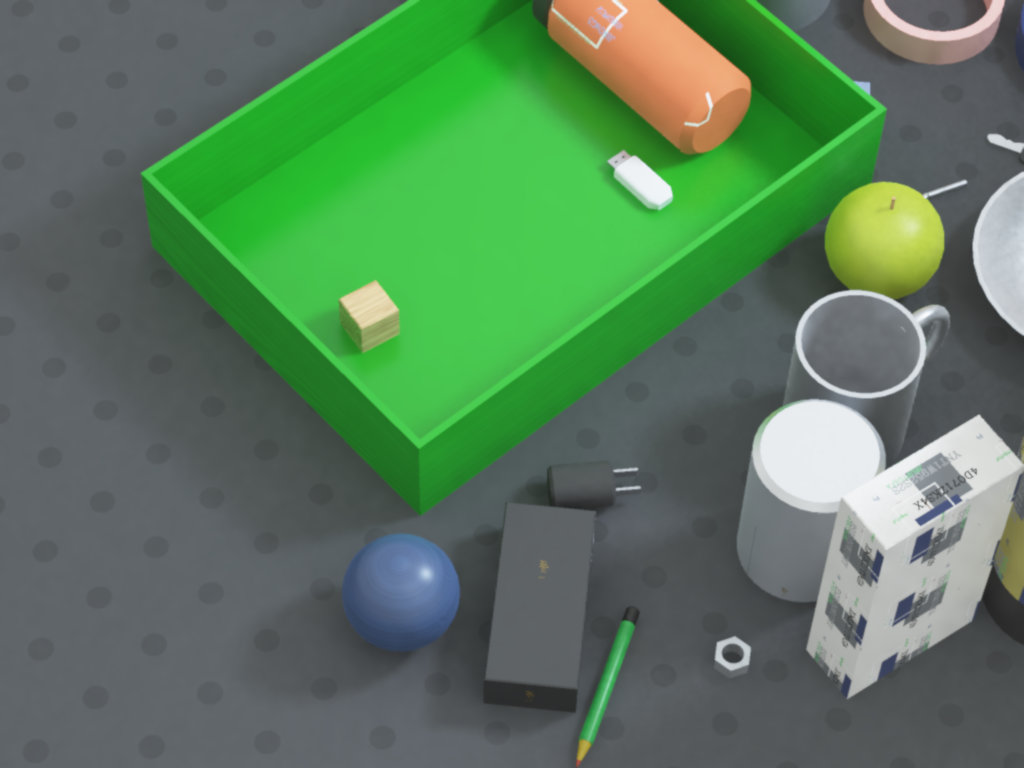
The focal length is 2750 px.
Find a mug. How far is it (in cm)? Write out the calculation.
Pixel: (865, 358)
Endpoints: (795, 340), (916, 388)
Size in pixels = √((916 − 795)² + (388 − 340)²) = 130 px
True size ≈ 7.9 cm
Depth = focal length × true size ÷ size in pixels = 2750 × 7.9 ÷ 130 = 167.1 cm
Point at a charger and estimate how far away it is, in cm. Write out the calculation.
Pixel: (586, 484)
Endpoints: (591, 462), (595, 507)
Size in pixels = √((595 − 591)² + (507 − 462)²) = 45 px
True size ≈ 2.6 cm
Depth = focal length × true size ÷ size in pixels = 2750 × 2.6 ÷ 45 = 158.9 cm
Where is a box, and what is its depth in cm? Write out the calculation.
Pixel: (539, 607)
Endpoints: (528, 707), (549, 506)
Size in pixels = √((549 − 528)² + (707 − 506)²) = 202 px
True size ≈ 12.0 cm
Depth = focal length × true size ÷ size in pixels = 2750 × 12.0 ÷ 202 = 163.4 cm
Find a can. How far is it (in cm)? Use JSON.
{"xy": [801, 492], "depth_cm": 150.8}
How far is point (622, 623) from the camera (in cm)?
157.8
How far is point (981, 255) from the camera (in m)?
1.704
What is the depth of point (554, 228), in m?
1.738
